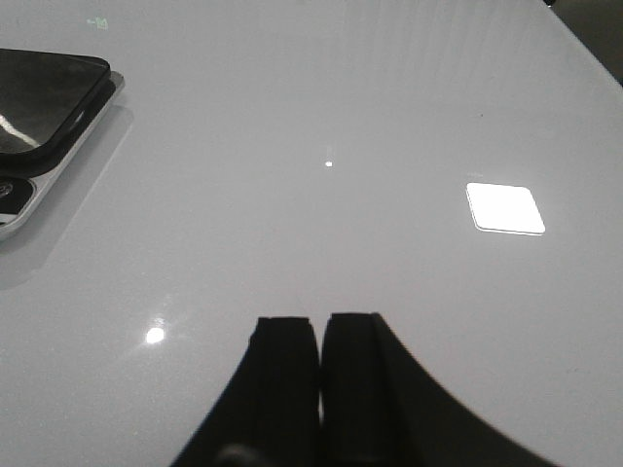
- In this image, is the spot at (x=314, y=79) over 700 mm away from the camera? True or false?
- false
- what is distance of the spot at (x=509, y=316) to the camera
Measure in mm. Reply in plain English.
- Its depth is about 276 mm.
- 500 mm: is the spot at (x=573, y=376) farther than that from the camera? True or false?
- false
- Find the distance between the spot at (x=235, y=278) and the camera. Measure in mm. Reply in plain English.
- 285 mm or so.
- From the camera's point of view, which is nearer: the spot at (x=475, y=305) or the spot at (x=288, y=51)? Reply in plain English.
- The spot at (x=475, y=305) sits closer.
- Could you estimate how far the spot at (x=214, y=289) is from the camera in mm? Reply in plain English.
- Somewhere near 278 mm.
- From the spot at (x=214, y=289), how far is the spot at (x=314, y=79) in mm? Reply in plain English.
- ~281 mm
